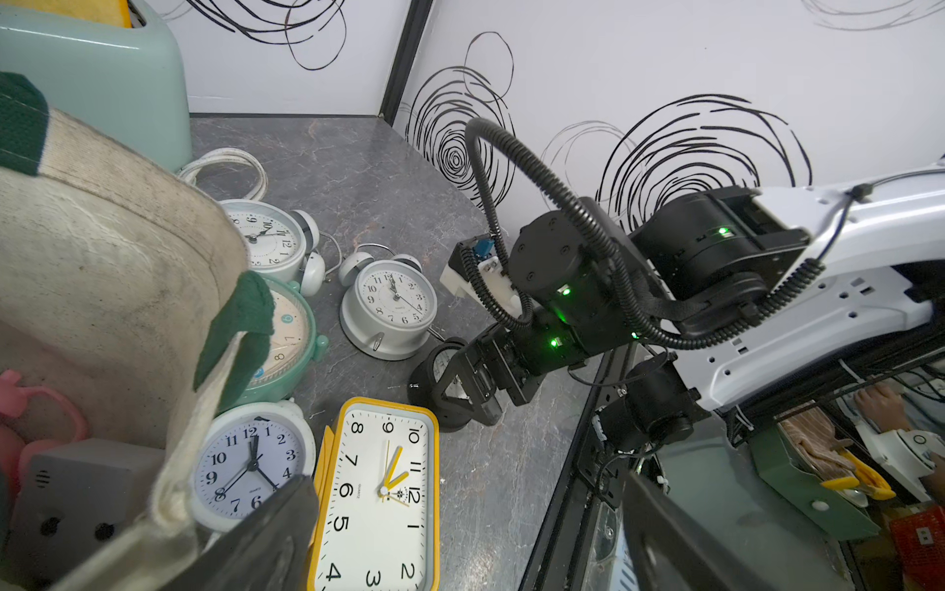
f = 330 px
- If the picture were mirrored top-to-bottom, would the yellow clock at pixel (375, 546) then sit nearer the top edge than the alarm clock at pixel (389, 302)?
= yes
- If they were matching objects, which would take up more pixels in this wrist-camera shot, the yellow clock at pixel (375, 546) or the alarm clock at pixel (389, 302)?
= the yellow clock
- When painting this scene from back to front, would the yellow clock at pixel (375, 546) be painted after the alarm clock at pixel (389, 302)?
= yes
